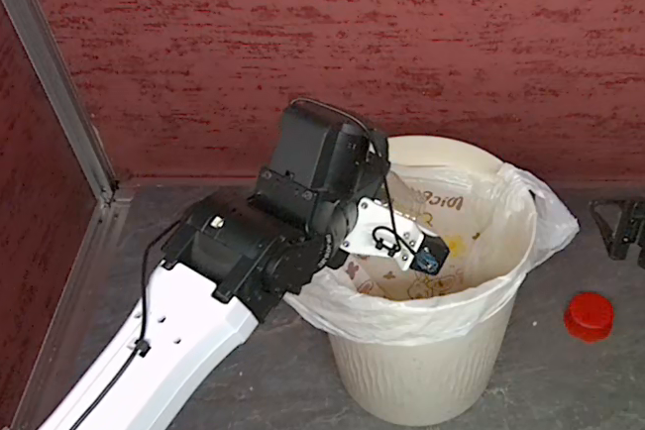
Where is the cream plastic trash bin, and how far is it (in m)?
(435, 382), 0.849 m
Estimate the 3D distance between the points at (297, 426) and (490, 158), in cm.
43.3
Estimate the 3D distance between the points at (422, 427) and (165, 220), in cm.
56.6
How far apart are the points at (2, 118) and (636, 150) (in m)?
0.962
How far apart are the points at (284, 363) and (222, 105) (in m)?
0.431
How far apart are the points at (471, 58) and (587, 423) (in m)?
0.547
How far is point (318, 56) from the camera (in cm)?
107.2
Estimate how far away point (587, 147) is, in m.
1.196
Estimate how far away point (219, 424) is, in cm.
95.2
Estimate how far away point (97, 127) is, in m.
1.184
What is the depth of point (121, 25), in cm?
104.0
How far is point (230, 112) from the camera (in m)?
1.157
